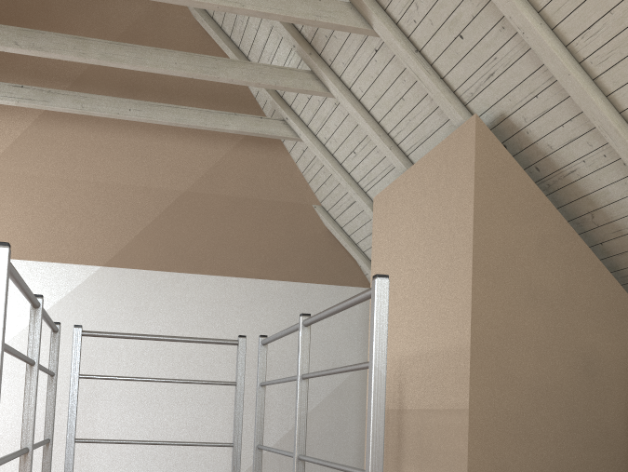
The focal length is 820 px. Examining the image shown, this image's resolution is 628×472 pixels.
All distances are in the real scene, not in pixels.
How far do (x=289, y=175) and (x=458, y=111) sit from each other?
174cm

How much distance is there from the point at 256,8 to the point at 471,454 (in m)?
1.67

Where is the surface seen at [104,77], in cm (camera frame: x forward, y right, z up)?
(421, -103, 77)

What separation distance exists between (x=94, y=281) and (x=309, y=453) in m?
1.57

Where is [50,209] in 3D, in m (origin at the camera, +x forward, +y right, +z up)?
(4.44, -1.40, 0.13)

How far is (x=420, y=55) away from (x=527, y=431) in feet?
4.44

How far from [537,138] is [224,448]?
267cm

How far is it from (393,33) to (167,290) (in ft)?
7.48

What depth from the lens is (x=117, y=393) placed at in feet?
14.7

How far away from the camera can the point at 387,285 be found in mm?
1838

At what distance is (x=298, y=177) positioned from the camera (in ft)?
15.1

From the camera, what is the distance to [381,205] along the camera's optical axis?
3.78 metres

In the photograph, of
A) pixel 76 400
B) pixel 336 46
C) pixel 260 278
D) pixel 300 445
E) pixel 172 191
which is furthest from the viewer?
pixel 260 278

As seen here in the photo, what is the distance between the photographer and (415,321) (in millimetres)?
3190

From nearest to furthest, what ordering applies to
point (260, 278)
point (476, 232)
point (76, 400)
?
point (476, 232), point (76, 400), point (260, 278)

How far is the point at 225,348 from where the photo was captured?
469cm

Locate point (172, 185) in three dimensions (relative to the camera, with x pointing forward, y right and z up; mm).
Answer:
(4495, -758, 262)

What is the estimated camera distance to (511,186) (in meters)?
2.81

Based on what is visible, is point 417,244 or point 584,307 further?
point 417,244

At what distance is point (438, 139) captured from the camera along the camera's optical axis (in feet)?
10.7

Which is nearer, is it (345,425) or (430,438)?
(430,438)

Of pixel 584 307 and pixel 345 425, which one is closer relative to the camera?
pixel 584 307

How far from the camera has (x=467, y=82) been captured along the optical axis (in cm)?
287
